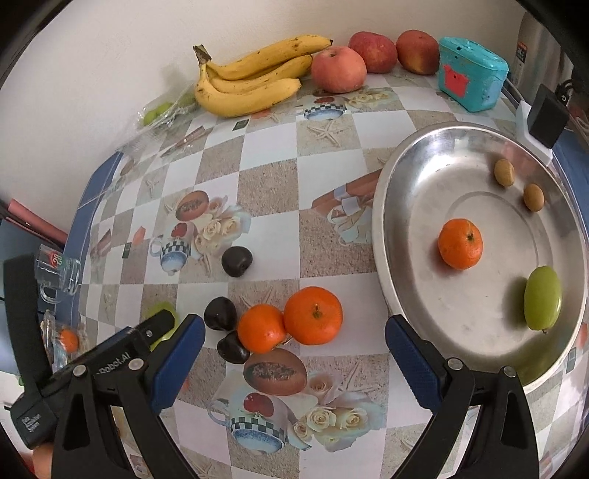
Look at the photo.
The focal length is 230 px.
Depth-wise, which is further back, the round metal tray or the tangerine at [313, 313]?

the round metal tray

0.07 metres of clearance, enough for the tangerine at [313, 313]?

yes

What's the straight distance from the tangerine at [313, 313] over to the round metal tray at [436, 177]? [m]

0.161 metres

